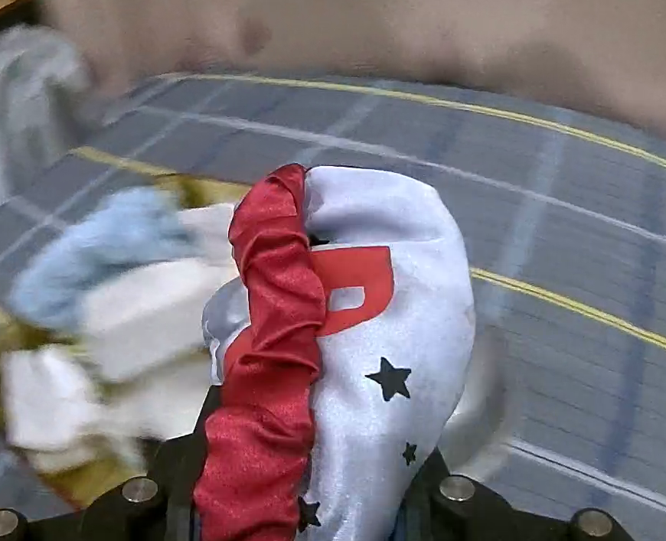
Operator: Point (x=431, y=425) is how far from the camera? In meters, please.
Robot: 0.090 m.
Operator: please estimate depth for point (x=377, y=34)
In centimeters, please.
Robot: 49.0 cm.
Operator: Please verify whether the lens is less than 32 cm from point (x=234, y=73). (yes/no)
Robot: No.
